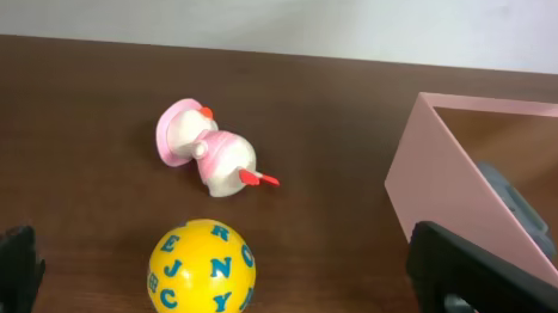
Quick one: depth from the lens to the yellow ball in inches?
8.7 inches
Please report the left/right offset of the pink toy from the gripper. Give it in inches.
1.3 inches to the left
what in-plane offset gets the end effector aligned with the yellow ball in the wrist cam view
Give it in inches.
0.6 inches to the left, 4.4 inches down
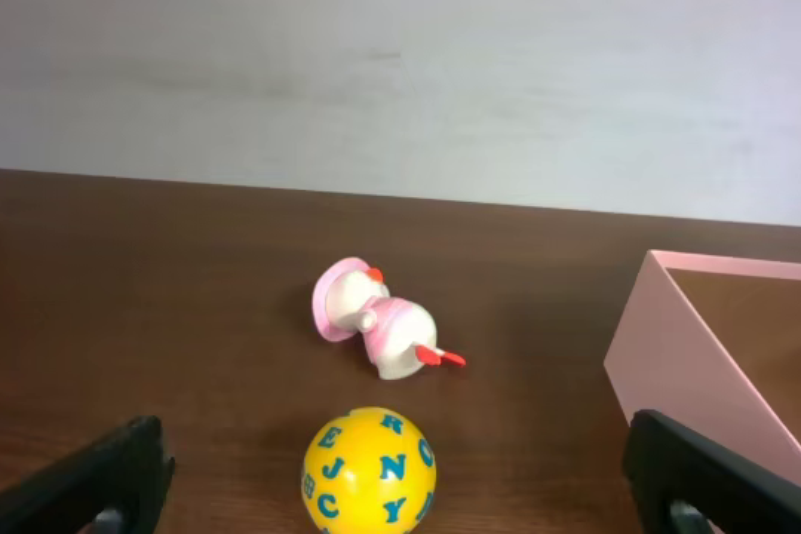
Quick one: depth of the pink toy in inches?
13.8 inches
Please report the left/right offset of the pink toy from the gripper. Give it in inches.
1.3 inches to the left
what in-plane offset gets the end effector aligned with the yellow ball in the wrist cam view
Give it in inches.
0.6 inches to the left, 4.3 inches down
